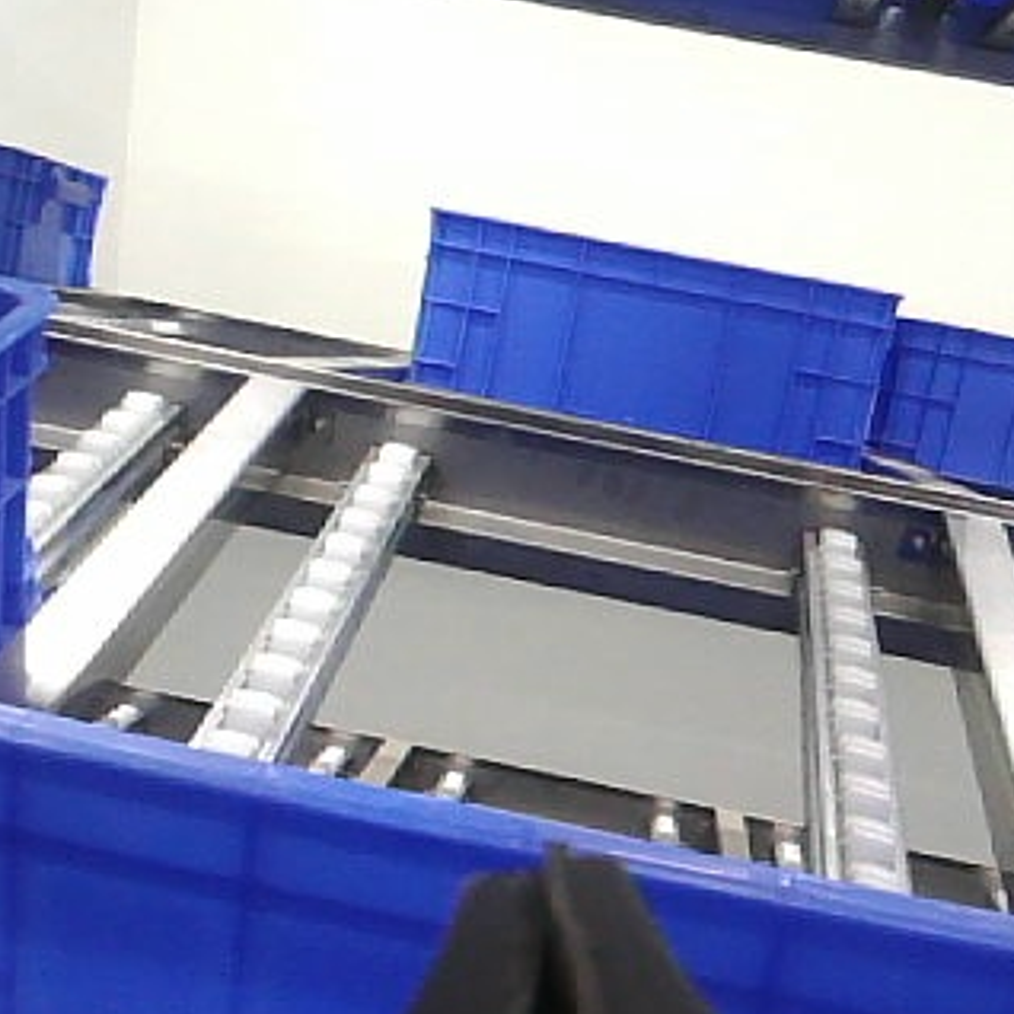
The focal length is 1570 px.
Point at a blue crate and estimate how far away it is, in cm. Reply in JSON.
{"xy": [543, 320], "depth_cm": 141.8}
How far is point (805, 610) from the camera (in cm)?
97.4
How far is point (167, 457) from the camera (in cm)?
104.9
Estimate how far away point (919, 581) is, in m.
1.061
